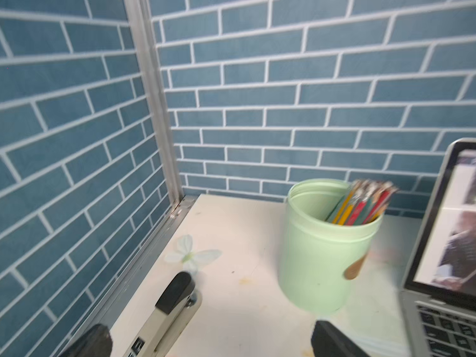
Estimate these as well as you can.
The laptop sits 39.9 cm from the gripper's fingertips.
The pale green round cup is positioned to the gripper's right.
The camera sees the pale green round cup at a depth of 25.6 cm.
